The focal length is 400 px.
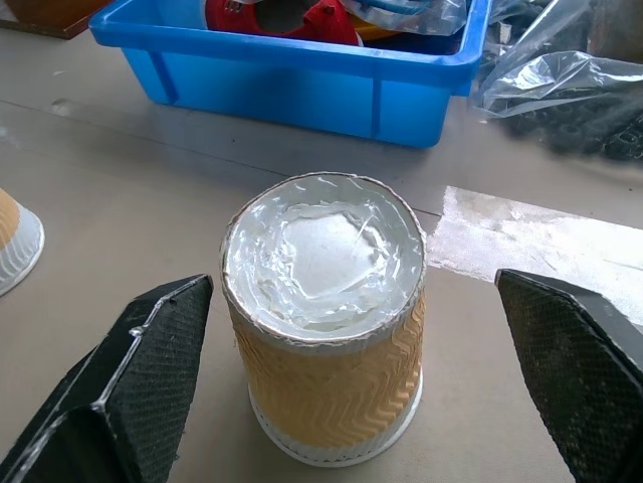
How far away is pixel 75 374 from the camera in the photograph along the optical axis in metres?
0.061

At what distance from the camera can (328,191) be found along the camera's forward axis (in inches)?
4.32

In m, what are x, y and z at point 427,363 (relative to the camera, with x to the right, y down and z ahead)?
(0.045, 0.050, 0.162)

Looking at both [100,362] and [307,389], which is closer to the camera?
[100,362]

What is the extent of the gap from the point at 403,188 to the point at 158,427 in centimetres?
19.1

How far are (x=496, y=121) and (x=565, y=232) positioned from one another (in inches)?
3.80

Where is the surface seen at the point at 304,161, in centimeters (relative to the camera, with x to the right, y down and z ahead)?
(-0.8, -5.2, 25.5)

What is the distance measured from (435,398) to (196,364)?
0.330 feet

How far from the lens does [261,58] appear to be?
219mm

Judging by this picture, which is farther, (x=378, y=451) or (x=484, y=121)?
(x=484, y=121)

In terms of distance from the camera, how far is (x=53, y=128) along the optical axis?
304 millimetres

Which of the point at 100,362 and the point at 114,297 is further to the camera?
the point at 114,297

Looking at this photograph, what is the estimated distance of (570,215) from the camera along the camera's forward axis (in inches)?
8.18

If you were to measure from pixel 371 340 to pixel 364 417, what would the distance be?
38 millimetres

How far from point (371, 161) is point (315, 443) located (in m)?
0.171

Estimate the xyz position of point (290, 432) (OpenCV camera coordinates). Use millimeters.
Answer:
(-9, 61, 127)

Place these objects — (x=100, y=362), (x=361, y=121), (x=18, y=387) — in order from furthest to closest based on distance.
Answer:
(x=361, y=121) → (x=18, y=387) → (x=100, y=362)

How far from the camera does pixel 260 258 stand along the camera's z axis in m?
0.103

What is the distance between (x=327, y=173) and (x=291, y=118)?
0.163 metres

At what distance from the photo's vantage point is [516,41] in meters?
0.233

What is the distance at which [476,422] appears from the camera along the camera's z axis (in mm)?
146

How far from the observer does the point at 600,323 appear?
66 millimetres

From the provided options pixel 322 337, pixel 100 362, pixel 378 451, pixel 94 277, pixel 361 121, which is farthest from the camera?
pixel 361 121
